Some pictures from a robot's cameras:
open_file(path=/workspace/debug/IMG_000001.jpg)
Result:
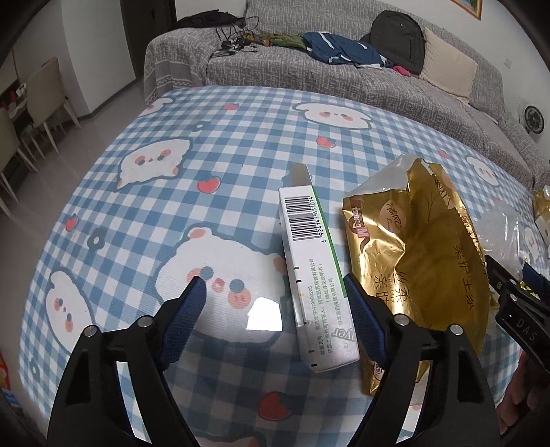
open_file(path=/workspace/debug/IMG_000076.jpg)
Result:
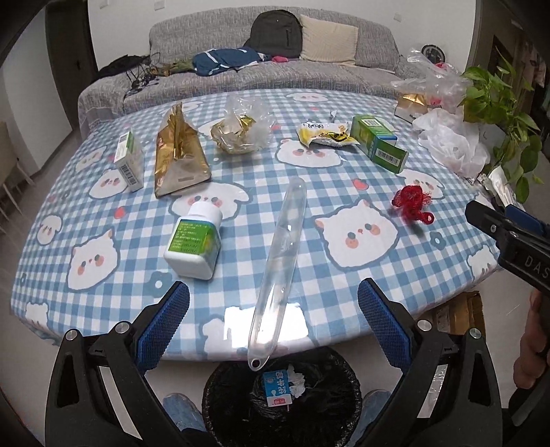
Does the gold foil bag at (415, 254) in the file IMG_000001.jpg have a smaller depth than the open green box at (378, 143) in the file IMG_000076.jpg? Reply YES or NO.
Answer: YES
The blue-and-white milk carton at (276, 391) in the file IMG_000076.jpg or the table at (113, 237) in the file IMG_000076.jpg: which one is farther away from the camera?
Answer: the blue-and-white milk carton
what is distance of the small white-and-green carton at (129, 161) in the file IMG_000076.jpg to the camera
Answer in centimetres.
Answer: 23.6cm
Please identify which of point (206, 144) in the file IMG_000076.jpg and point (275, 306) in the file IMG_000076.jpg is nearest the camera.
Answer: point (275, 306) in the file IMG_000076.jpg
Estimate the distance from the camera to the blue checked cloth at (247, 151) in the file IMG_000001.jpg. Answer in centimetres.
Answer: 22.3cm
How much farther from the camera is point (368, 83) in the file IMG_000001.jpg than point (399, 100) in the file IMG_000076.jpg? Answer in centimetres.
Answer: 16.1cm
